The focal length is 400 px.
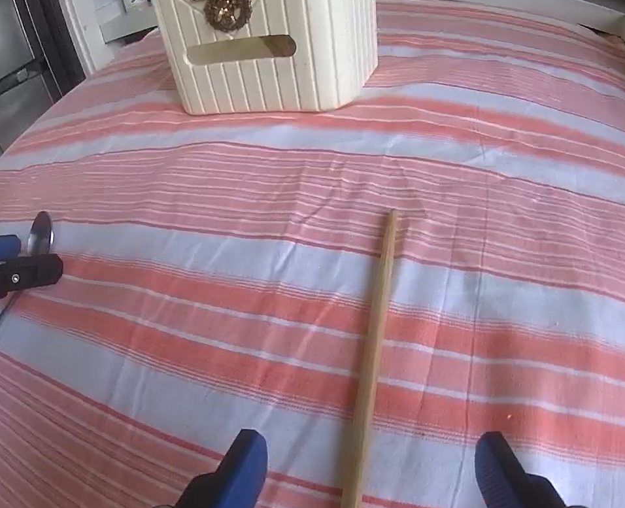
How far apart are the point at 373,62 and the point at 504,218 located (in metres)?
0.219

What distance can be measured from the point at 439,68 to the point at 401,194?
19.1cm

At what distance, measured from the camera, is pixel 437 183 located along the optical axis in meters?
0.224

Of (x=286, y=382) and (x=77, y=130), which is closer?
(x=286, y=382)

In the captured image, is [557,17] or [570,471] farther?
[557,17]

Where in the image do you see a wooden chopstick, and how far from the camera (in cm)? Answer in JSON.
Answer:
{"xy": [362, 438], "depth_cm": 13.4}

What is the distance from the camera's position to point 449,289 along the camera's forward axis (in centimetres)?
17.3

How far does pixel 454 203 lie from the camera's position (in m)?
0.211

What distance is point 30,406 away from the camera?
6.49 inches

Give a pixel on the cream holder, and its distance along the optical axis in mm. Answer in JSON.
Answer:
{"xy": [272, 40], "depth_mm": 266}

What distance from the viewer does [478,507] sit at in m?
0.108

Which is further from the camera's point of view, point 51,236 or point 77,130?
point 77,130

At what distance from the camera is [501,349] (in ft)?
0.484

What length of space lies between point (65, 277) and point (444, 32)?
468 millimetres

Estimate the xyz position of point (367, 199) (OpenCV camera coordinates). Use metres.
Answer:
(0.029, -0.030, 0.220)

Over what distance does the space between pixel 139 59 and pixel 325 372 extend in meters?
0.596

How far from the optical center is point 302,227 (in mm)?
212

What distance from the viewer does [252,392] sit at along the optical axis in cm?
15.4

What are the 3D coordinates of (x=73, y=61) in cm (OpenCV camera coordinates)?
(-55.9, -46.8, 73.2)
